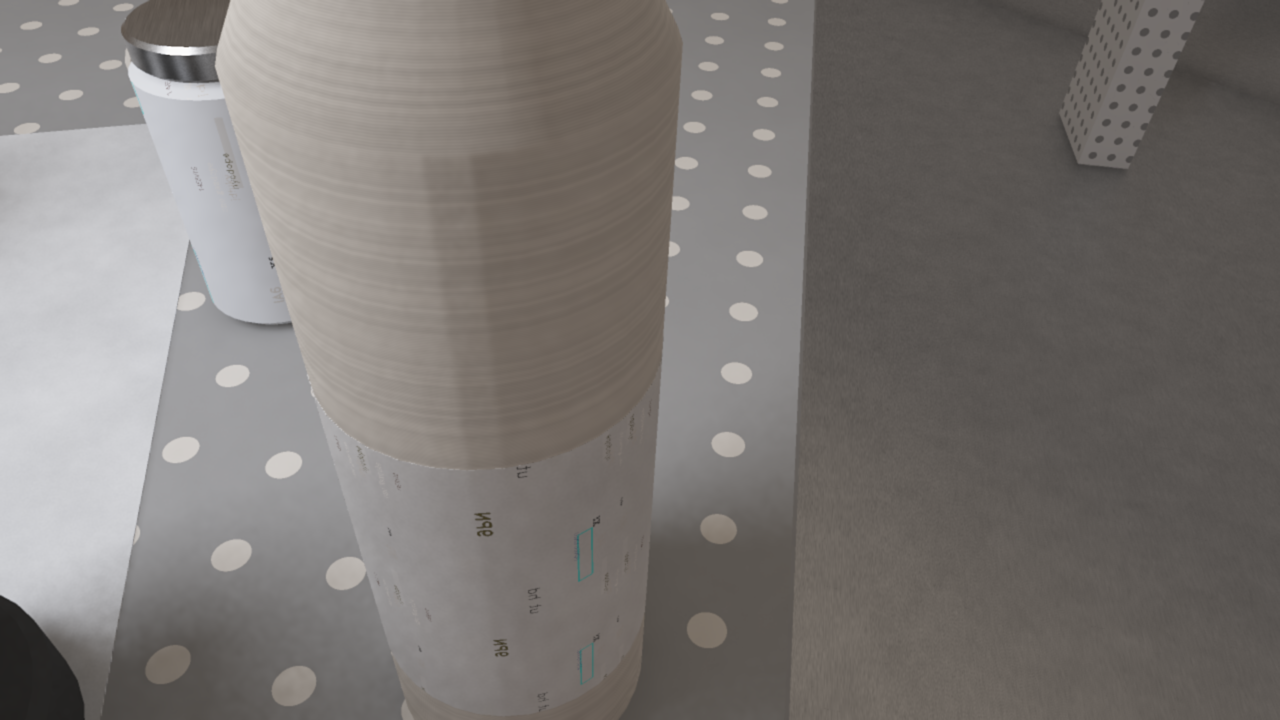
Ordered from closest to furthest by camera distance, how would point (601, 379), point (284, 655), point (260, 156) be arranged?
1. point (260, 156)
2. point (601, 379)
3. point (284, 655)

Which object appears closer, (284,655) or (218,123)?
(284,655)

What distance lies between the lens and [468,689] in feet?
0.876

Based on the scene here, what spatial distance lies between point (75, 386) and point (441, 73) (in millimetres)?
370

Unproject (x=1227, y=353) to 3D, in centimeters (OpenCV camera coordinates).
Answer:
(116.8, -1.3, 181.6)

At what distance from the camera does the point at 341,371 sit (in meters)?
0.188

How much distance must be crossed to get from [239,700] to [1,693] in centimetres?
7.0

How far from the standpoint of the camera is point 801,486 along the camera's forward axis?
1.532 meters

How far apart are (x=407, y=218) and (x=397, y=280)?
0.014m

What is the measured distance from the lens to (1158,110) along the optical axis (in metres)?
2.563

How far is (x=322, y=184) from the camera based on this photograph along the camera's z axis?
0.503 ft

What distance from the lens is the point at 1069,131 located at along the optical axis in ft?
7.946

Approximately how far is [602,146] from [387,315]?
51mm

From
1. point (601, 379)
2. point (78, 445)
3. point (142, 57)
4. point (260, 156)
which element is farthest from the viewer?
point (78, 445)

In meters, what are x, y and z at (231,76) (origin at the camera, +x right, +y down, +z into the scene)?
(-0.070, -0.049, 0.157)

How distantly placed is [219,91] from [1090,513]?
59.26 inches

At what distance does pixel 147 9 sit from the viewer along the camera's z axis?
38.7cm

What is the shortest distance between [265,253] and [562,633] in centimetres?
26.4

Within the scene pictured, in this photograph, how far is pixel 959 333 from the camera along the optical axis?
1.833 m

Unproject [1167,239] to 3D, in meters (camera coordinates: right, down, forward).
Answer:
(1.213, -0.277, 2.100)

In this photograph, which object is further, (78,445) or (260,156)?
(78,445)

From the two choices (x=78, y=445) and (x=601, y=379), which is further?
(x=78, y=445)

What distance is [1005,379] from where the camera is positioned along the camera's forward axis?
174.0cm
